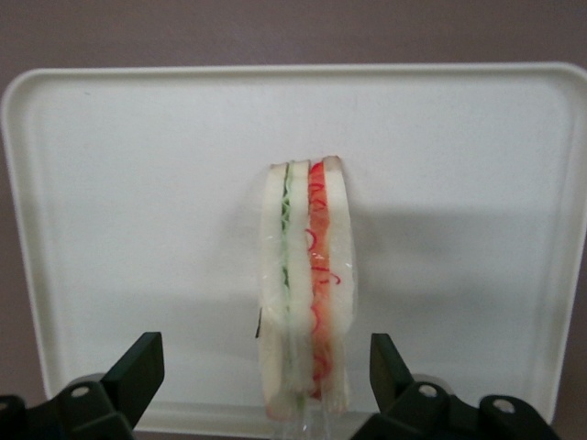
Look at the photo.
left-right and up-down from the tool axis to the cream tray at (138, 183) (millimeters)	left by 95, up by 66
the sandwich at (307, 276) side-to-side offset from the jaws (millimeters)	right by 18
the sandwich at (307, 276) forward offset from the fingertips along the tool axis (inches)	0.7
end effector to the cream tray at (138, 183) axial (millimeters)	94
